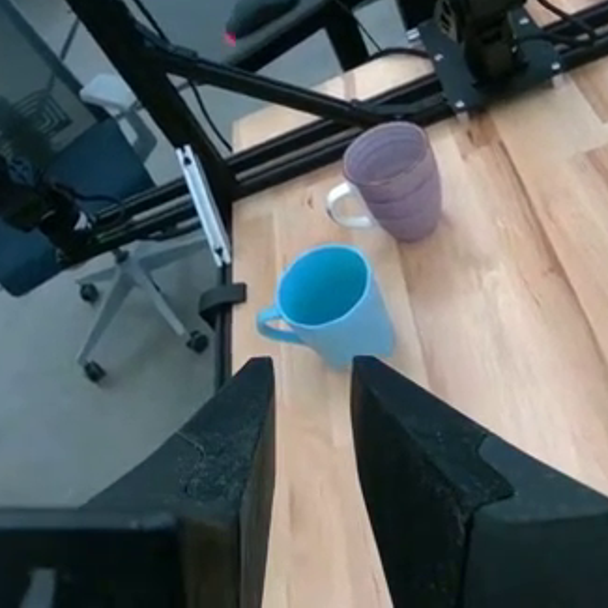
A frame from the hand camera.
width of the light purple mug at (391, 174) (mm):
97
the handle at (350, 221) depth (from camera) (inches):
25
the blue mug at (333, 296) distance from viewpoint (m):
0.57
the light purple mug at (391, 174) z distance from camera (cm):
60
